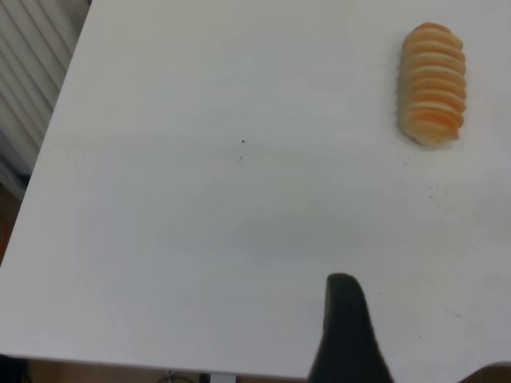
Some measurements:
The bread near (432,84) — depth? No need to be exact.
48 centimetres
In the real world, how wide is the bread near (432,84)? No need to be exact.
7 centimetres
